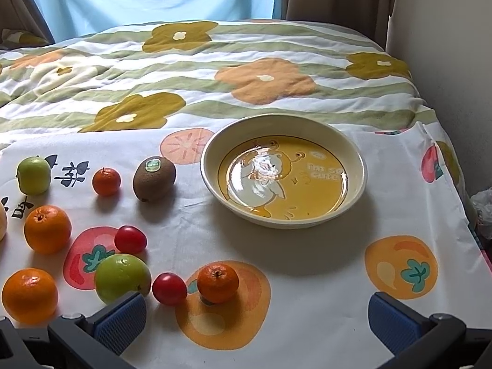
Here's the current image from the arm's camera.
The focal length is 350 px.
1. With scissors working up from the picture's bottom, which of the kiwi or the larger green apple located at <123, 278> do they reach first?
The larger green apple
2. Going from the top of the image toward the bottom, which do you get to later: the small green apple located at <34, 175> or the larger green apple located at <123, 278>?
The larger green apple
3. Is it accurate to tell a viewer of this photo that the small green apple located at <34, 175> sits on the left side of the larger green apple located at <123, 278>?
Yes
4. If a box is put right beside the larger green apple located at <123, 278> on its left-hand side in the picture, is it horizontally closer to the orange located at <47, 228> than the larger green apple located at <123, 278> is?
Yes
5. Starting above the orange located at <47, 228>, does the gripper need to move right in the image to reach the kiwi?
Yes
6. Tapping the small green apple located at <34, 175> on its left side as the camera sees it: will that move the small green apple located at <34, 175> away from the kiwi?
No
